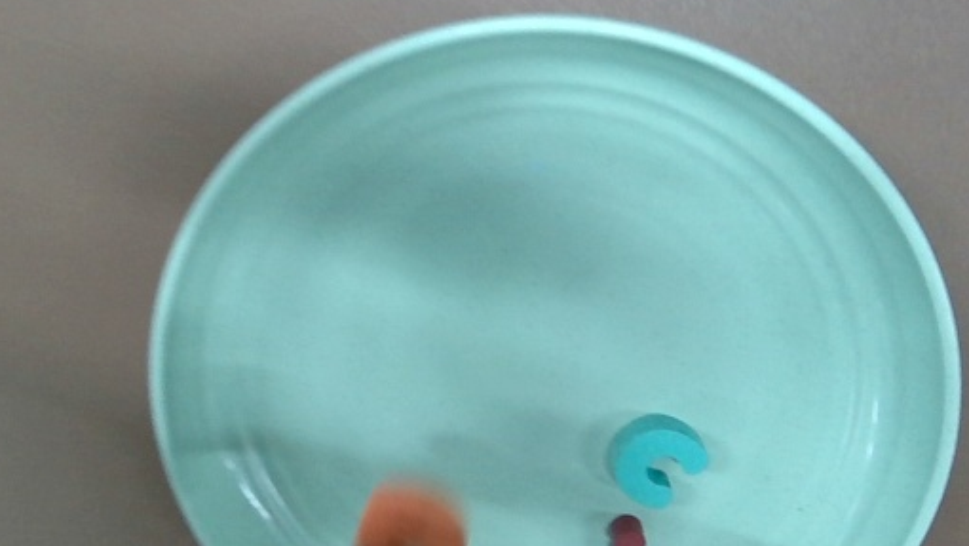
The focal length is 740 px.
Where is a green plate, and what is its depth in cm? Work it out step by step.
Location: (396, 191)
Opposite edges: (150, 401), (954, 329)
Apparent size = sqrt((954 - 150)**2 + (401 - 329)**2) = 807 px
Real size ~ 19.2 cm
Distance = focal length * real size / apparent size = 740 * 19.2 / 807 = 17.6 cm
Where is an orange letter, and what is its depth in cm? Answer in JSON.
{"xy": [409, 535], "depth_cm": 19.2}
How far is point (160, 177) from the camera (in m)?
0.20
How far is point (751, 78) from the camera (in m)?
0.15
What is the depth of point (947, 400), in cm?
16.9
